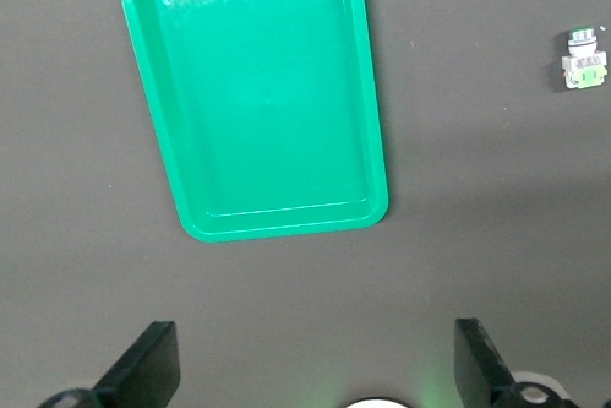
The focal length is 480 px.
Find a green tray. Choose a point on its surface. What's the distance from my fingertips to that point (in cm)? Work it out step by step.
Where the fingertips would meet: at (317, 351), depth ≈ 16.4 cm
Green tray: at (250, 37), depth ≈ 54.6 cm
Forward = object depth - fingertip depth = 54.6 - 16.4 = 38.2 cm
Right of the fingertips ≈ -10.2 cm
Down from the fingertips ≈ -21.7 cm
Total distance = √(forward² + right² + down²) = √(38.2² + (-10.2)² + (-21.7)²) = 45.1 cm
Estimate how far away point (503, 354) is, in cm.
66.0
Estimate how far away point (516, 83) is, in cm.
54.2
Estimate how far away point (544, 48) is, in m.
0.528
